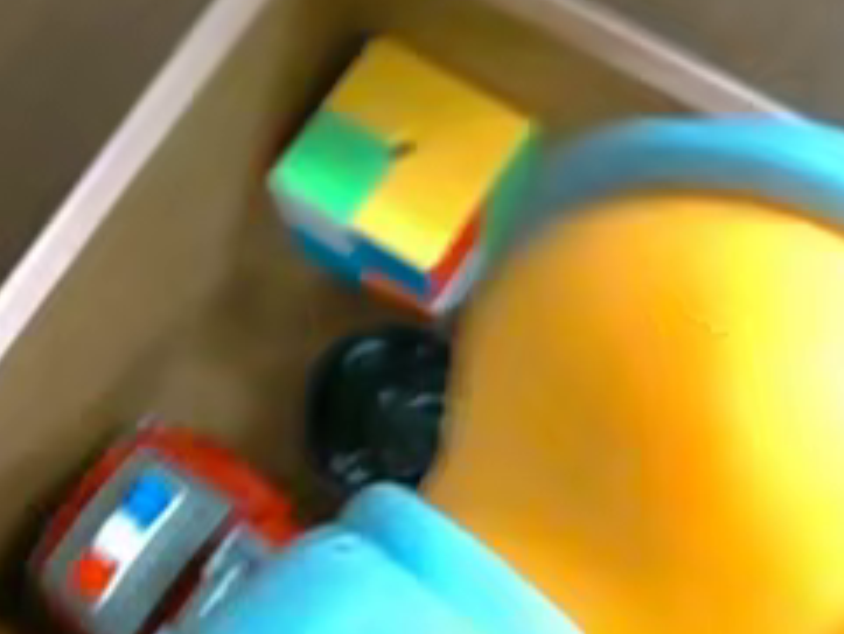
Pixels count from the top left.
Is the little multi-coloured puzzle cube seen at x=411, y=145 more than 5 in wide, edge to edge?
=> No
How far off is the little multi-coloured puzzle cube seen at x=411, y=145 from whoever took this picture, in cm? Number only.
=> 29.3
